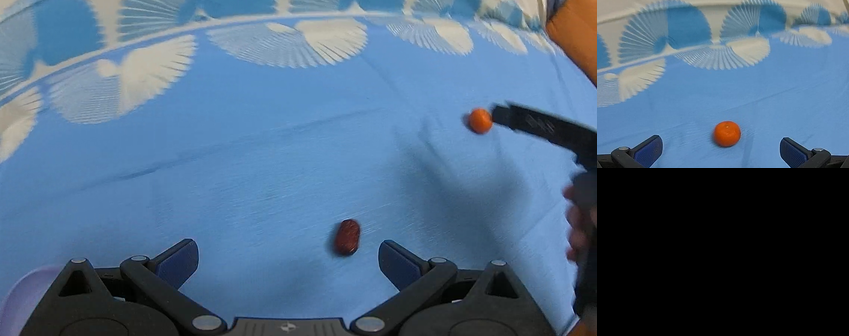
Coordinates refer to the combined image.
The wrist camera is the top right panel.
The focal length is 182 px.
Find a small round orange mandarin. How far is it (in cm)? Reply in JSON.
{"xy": [727, 133], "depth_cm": 23.1}
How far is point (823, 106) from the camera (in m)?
0.293
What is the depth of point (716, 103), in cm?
31.4
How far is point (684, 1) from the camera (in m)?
0.447
